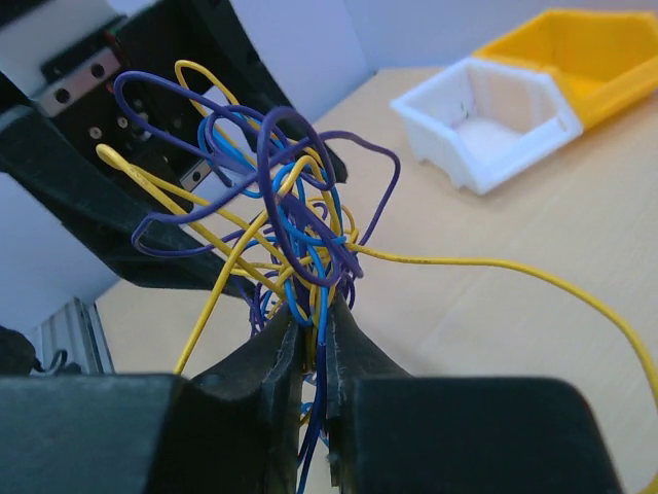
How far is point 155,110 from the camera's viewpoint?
198mm

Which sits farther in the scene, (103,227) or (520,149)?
(520,149)

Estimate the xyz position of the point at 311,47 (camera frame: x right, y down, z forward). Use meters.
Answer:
(-0.039, -0.399, 0.798)

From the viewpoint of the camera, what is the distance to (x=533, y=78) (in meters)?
0.41

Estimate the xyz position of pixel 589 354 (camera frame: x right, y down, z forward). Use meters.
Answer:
(0.177, 0.072, 0.276)

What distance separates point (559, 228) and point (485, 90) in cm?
22.7

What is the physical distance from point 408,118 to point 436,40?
1.074ft

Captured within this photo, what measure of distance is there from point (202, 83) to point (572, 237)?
0.32 metres

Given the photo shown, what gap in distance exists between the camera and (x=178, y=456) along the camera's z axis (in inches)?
1.21

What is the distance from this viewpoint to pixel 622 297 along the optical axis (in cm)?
29.3

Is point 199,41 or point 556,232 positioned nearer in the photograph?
point 199,41

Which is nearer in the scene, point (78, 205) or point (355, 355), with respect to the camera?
point (355, 355)

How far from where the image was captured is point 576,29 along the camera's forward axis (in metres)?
0.48

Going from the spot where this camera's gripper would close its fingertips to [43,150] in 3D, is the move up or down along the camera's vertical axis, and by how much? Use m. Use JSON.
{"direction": "up", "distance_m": 0.057}

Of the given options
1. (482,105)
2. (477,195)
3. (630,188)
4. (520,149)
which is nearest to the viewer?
(630,188)

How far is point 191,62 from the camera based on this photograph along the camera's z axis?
0.20m

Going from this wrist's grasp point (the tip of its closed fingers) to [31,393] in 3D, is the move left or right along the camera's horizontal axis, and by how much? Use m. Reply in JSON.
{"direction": "left", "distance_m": 0.020}

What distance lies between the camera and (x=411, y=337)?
350mm

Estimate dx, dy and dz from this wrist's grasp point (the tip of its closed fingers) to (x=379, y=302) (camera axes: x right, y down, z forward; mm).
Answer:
(53, 31, 245)

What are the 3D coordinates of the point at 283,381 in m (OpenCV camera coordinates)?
(-0.009, 0.024, 0.074)

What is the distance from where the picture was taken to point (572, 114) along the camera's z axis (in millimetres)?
398

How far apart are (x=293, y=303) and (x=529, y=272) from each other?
272 millimetres

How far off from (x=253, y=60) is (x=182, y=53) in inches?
1.38

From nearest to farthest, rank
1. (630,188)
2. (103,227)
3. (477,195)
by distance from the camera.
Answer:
(103,227), (630,188), (477,195)

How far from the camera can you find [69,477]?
0.096 ft

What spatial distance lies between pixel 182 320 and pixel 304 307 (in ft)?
1.43

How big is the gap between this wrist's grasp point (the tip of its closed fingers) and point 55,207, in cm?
11.8
